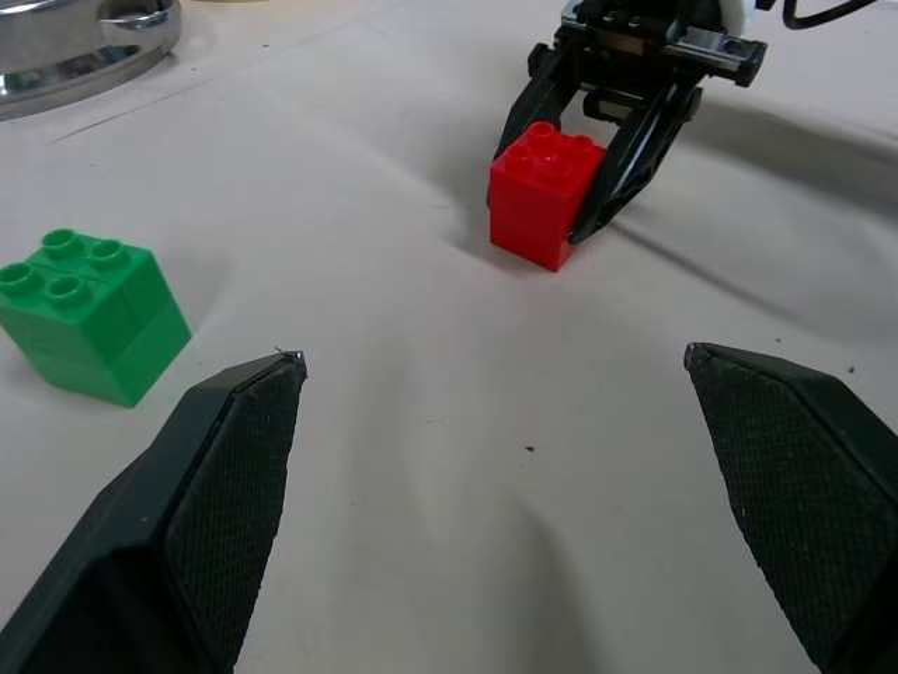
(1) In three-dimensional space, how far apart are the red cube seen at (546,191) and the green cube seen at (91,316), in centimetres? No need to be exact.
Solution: My estimate is 14 centimetres.
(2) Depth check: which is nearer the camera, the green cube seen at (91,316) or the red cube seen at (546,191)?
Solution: Looks like the green cube.
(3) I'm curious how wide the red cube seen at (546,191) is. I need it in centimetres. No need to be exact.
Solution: 3 centimetres
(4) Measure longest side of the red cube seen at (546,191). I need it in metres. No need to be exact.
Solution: I make the red cube seen at (546,191) about 0.05 metres.
